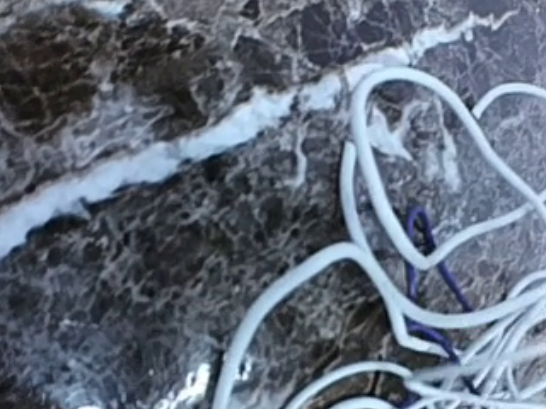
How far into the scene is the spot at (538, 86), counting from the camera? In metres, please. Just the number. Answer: 0.187
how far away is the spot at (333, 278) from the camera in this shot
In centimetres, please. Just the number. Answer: 12.0
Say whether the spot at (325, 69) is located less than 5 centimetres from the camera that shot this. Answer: nope
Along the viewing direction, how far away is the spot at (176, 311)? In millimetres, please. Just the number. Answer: 95
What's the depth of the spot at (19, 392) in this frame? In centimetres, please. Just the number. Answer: 7.7
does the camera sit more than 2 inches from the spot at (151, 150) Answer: yep
